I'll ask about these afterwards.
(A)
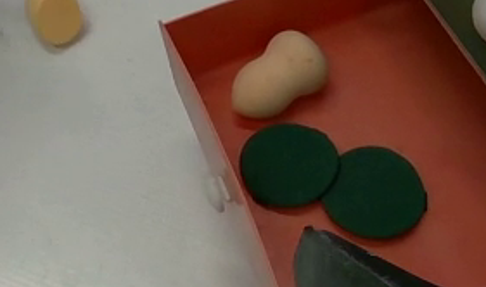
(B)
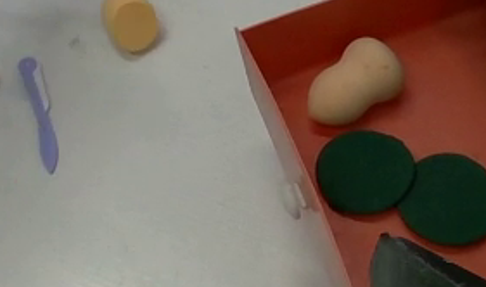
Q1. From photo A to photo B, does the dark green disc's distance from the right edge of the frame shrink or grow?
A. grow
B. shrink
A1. B. shrink

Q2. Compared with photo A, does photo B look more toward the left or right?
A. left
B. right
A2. A. left

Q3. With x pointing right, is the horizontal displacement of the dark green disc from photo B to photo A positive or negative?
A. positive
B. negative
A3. B. negative

